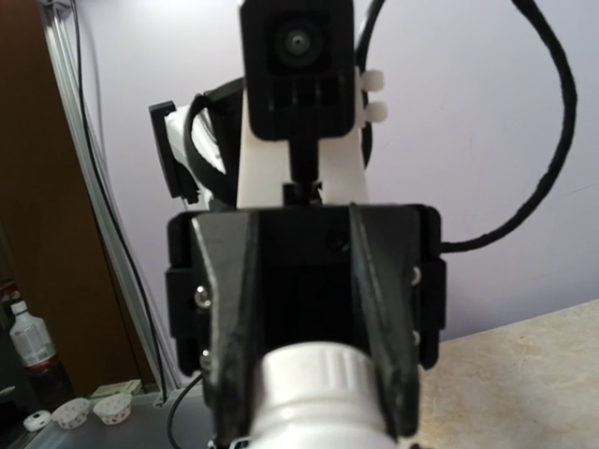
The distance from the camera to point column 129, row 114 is 76.6 centimeters.
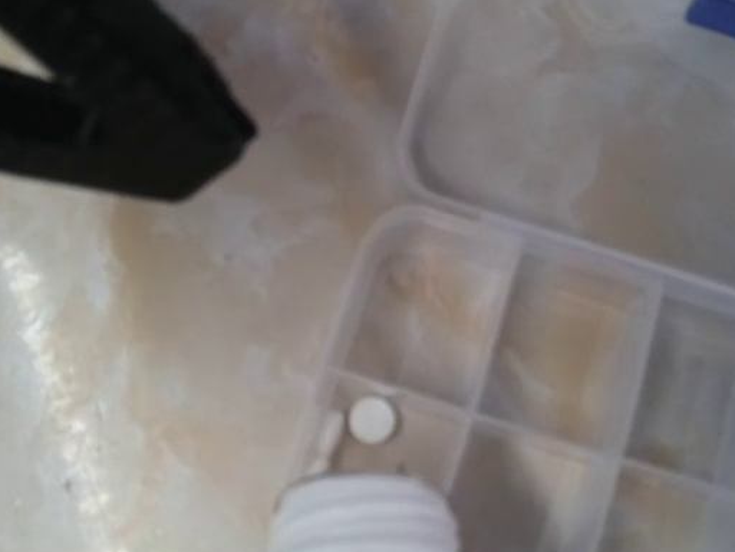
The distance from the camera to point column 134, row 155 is 7.7 centimeters.
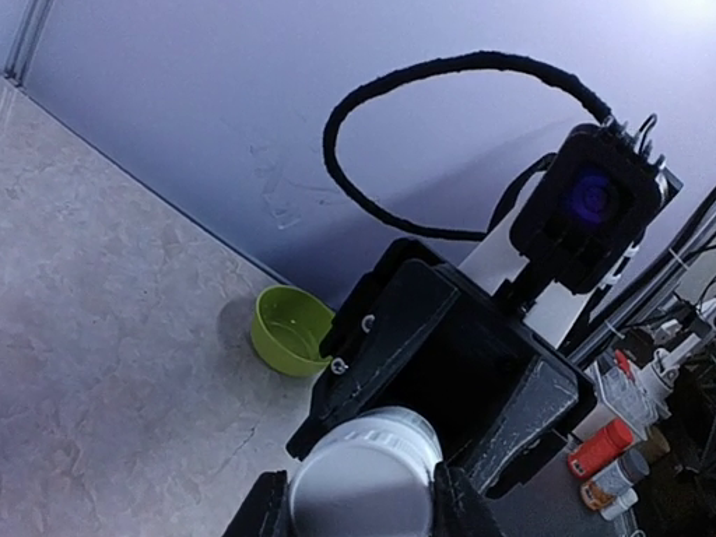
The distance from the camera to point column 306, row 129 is 65.1 centimeters.
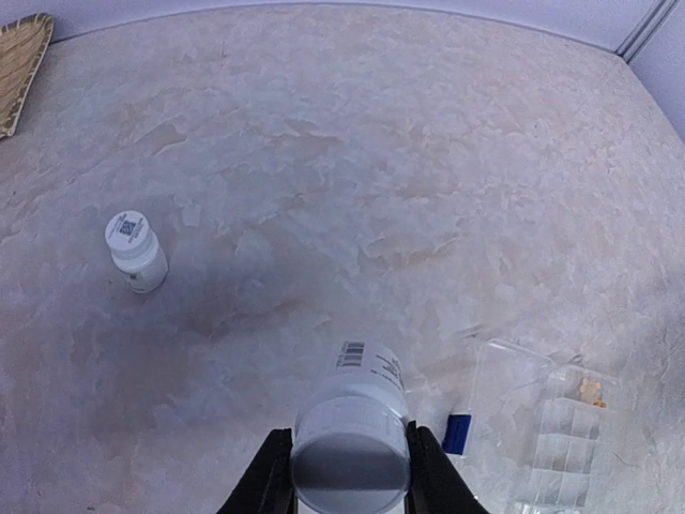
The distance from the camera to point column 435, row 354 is 23.2 centimeters.
